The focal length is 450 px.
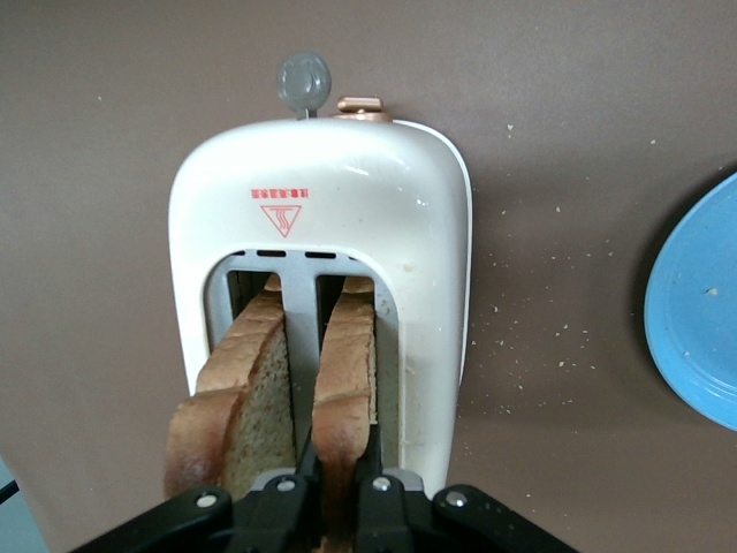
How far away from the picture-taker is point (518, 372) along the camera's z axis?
0.35m

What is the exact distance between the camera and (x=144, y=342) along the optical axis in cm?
42.2

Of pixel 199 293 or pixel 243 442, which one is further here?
pixel 199 293

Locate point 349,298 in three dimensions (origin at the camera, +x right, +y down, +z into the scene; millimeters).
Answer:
(-10, 7, 193)

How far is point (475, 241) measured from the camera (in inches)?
12.79

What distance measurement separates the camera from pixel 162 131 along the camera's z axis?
1.155ft

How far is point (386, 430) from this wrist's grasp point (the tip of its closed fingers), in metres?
0.04

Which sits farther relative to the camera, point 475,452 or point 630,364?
point 475,452

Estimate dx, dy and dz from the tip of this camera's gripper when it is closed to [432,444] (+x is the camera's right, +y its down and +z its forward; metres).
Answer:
(0.037, 0.010, 0.033)

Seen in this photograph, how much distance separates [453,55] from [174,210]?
20.7cm

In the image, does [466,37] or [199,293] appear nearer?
[199,293]

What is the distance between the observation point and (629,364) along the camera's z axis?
0.33 meters

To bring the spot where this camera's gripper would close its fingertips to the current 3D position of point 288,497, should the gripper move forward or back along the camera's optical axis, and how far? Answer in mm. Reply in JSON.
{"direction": "back", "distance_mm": 51}

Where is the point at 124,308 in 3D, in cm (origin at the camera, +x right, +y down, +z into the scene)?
(-23.1, 2.5, 41.5)

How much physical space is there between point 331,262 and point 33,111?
35.4cm

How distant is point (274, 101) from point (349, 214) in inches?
7.78

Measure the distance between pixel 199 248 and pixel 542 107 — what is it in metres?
0.23

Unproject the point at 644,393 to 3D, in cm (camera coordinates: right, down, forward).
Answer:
(20.3, 8.4, 33.1)

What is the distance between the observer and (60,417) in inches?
18.90

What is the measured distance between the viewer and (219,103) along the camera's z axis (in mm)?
335

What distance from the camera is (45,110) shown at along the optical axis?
1.211ft

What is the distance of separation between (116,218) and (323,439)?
1.122 ft

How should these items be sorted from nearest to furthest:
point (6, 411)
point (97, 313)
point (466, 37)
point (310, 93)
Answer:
1. point (310, 93)
2. point (466, 37)
3. point (97, 313)
4. point (6, 411)

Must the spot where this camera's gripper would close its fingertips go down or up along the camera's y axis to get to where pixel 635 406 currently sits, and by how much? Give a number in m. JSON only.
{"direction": "down", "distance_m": 0.032}

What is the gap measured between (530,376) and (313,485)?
10.29 inches

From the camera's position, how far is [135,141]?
0.36 m

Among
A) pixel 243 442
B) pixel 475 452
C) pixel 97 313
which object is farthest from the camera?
pixel 97 313
